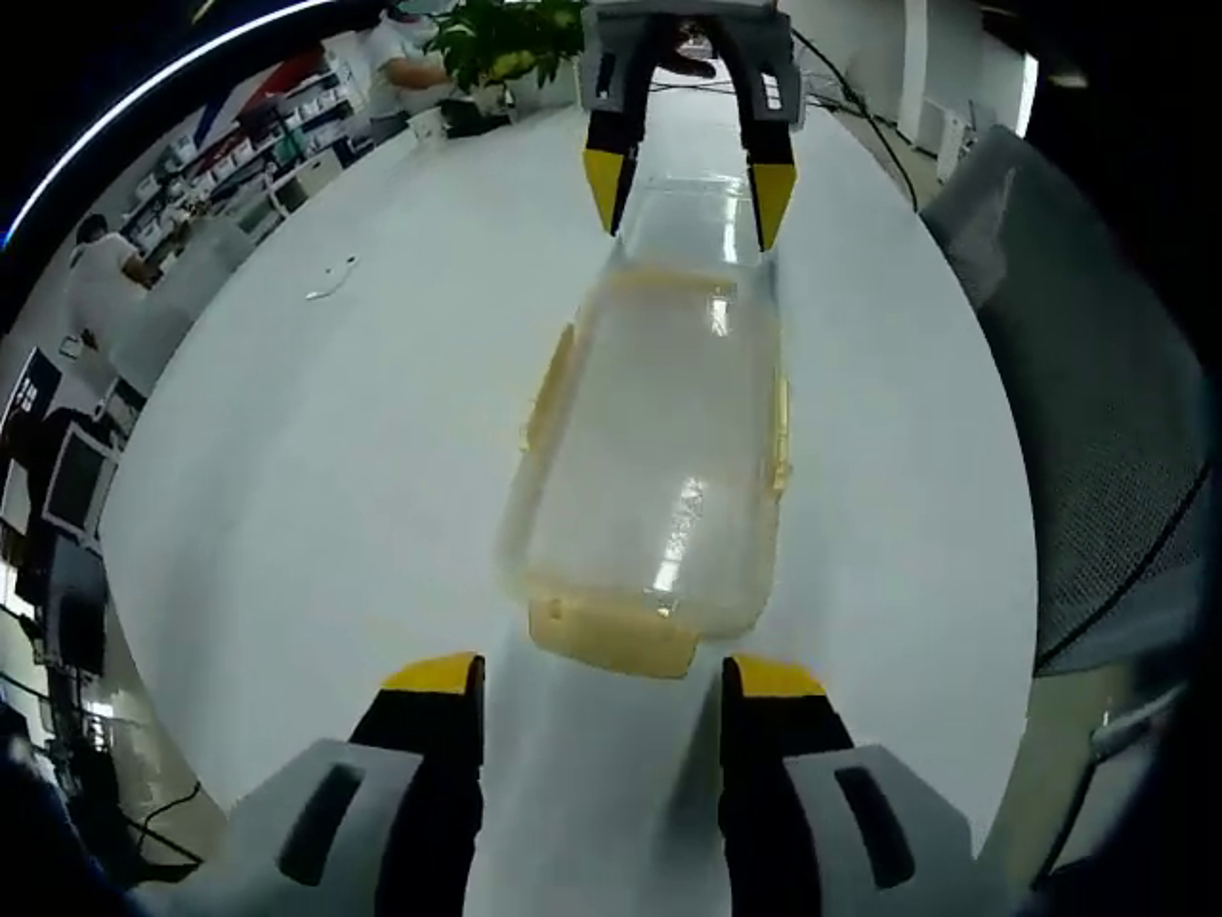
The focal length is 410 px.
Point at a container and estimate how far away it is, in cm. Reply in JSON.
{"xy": [638, 539], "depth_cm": 16.0}
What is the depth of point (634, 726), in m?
0.128
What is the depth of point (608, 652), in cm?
14.0
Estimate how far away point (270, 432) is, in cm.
23.0
